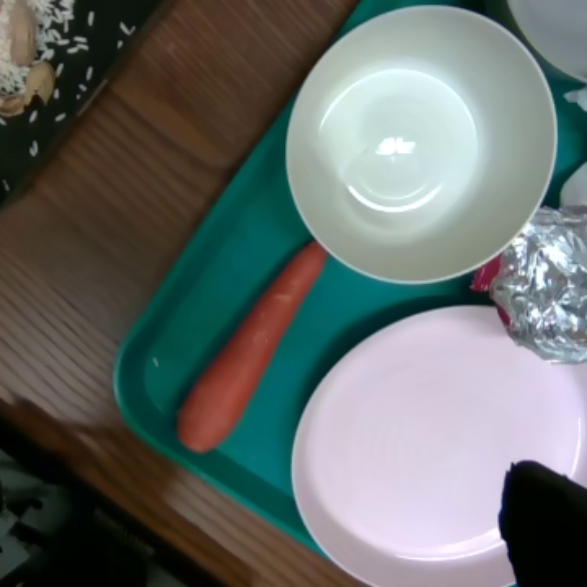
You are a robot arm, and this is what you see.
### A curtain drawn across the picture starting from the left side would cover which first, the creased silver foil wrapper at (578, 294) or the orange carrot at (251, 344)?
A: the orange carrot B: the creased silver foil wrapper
A

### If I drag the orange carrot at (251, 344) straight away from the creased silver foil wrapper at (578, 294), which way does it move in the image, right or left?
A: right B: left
B

